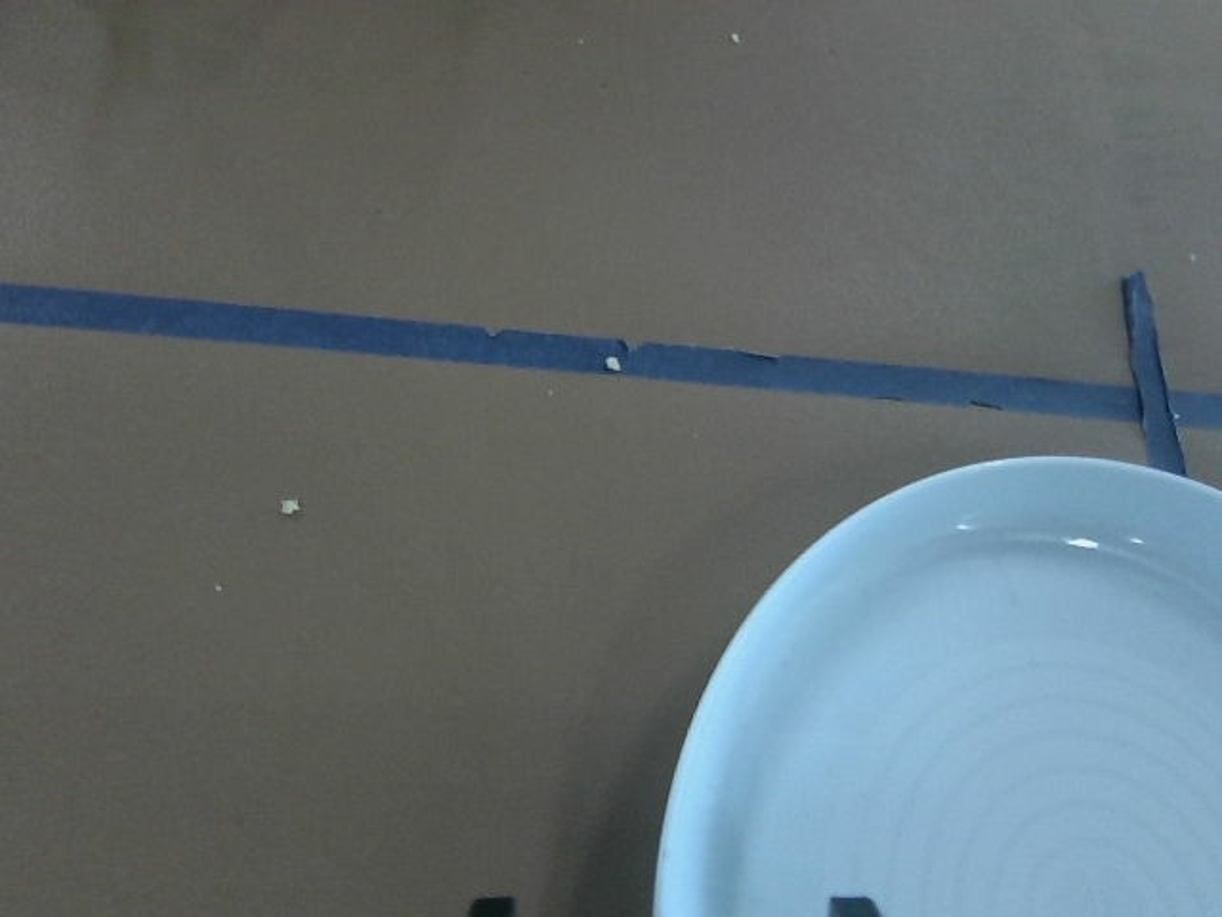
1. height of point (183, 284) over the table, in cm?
0.0 cm
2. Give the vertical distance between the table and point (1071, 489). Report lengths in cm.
1.9 cm
